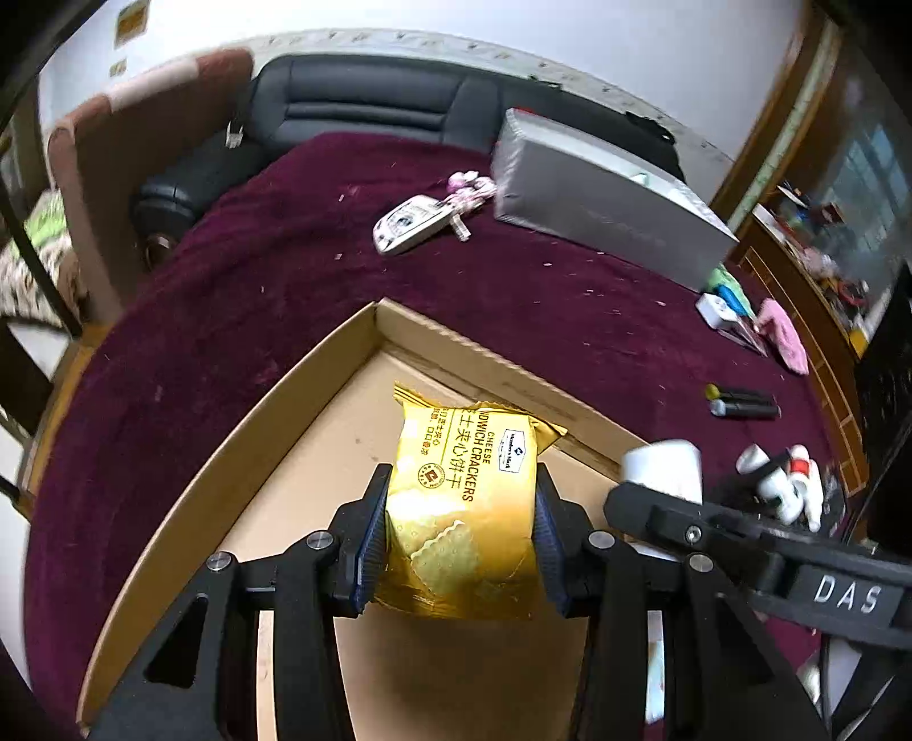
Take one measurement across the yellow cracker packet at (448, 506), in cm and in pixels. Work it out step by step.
Physical span ≈ 4.2 cm
Endpoints: (387, 495), (532, 522)
Span in pixels = sqrt((532 - 387)^2 + (522 - 495)^2) = 147 px
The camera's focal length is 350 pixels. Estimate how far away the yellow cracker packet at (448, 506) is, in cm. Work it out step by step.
Depth = focal length * physical span / span in pixels = 350 * 4.2 / 147 = 10.0 cm
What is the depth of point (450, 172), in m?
0.366
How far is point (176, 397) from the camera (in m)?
0.150
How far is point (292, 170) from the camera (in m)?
0.305
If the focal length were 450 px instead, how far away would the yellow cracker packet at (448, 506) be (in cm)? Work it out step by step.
Depth = focal length * physical span / span in pixels = 450 * 4.2 / 147 = 12.9 cm
